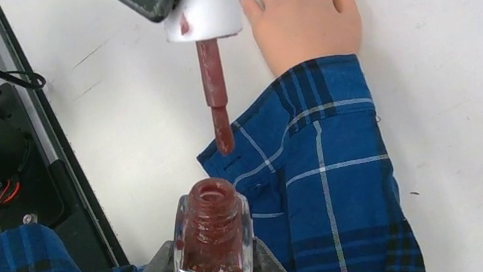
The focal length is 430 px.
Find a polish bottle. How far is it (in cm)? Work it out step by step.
Position in the image: (212, 247)
Endpoints: (174, 261), (252, 261)
Size in pixels = 252 − 174 = 78 px
Physical size ≈ 2.0 cm
Depth = focal length × physical size ÷ size in pixels = 430 × 2.0 ÷ 78 = 11.0 cm
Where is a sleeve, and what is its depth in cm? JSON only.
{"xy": [309, 168], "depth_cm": 28.4}
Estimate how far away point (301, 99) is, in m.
0.301
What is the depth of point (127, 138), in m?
0.408
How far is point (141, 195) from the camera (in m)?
0.381
